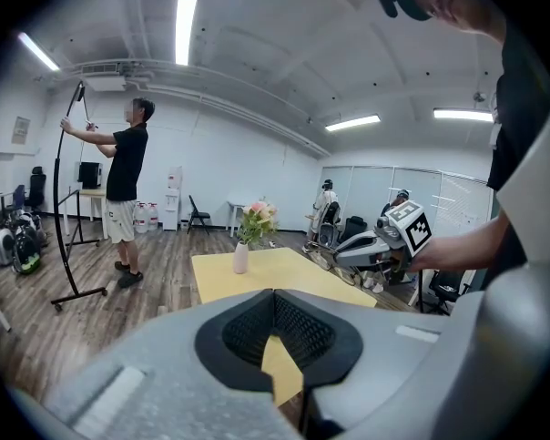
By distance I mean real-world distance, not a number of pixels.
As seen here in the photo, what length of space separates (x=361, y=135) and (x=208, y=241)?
4895mm

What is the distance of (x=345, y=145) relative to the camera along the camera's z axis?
3734 mm

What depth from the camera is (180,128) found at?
8.020ft

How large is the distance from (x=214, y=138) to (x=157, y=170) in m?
1.52

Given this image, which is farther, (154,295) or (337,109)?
(337,109)

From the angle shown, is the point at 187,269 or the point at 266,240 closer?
the point at 187,269

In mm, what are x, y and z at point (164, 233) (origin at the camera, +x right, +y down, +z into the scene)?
(-2295, 274, 2380)

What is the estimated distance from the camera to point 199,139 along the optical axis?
272.7cm

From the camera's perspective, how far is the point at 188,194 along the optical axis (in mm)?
2871

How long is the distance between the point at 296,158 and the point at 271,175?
1048mm

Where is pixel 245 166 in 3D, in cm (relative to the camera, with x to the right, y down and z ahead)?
(-76.7, -140.6, 340.5)

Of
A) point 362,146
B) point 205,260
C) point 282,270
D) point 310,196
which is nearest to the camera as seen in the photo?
point 205,260

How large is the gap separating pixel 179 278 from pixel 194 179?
235.0cm

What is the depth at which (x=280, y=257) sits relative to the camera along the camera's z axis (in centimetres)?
78.3

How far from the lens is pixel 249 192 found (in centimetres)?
361.5

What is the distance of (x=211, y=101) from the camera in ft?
7.19

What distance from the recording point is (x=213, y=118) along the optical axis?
9.003ft

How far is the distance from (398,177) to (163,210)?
5537mm

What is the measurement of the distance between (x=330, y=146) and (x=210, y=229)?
4547 millimetres

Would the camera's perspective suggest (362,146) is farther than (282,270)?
Yes

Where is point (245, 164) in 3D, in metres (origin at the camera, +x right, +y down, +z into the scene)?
(-0.767, -1.454, 3.398)

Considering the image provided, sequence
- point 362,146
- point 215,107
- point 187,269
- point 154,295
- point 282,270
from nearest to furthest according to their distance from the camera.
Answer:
point 282,270
point 154,295
point 187,269
point 215,107
point 362,146

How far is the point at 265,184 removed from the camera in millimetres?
3781
